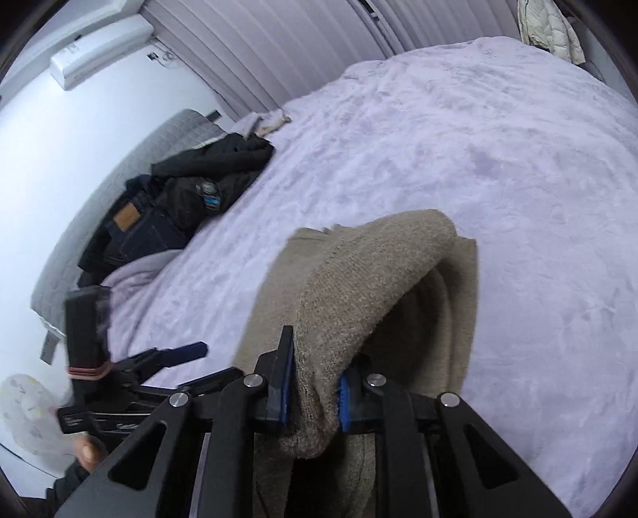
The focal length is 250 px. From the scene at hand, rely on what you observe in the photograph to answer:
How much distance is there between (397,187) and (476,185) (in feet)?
0.362

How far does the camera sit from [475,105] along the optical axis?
28.9 centimetres

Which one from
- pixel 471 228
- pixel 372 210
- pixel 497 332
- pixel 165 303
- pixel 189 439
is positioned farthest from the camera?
pixel 165 303

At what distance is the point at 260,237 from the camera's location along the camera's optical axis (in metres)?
0.434

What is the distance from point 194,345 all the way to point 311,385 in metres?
0.203

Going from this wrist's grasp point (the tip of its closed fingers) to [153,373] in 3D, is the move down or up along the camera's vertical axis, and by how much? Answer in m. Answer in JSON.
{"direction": "down", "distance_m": 0.063}

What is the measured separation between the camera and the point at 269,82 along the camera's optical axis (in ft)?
4.684

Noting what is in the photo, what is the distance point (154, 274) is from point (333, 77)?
5.218 ft

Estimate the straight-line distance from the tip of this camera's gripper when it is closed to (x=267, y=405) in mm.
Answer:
62

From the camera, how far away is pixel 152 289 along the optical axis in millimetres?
646

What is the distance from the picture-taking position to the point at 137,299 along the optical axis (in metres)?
0.641

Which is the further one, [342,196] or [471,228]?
[342,196]

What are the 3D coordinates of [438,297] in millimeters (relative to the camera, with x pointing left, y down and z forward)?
(-96, 19, 170)

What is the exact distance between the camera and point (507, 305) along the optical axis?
0.148 meters

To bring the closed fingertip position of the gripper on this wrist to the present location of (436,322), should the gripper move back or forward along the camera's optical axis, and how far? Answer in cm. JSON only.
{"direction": "forward", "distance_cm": 3.1}

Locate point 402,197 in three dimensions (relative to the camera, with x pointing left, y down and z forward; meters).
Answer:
(-0.112, -0.094, 0.284)

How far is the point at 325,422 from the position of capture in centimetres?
8.2

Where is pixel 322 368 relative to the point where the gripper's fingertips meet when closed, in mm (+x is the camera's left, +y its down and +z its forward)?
(-3, -1, -44)

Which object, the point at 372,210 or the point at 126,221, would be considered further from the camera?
the point at 126,221

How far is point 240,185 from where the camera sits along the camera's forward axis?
2.037ft

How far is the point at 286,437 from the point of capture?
7.7 centimetres

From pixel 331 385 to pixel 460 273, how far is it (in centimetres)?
15.6

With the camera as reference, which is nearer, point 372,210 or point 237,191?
point 372,210

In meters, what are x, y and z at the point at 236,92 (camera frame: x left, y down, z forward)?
(0.647, -1.540, 1.606)

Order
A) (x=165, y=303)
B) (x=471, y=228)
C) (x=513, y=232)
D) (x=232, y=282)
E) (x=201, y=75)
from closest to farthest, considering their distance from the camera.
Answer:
(x=513, y=232), (x=471, y=228), (x=232, y=282), (x=165, y=303), (x=201, y=75)

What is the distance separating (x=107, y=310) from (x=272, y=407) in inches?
7.79

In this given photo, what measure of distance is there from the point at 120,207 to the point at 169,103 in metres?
1.391
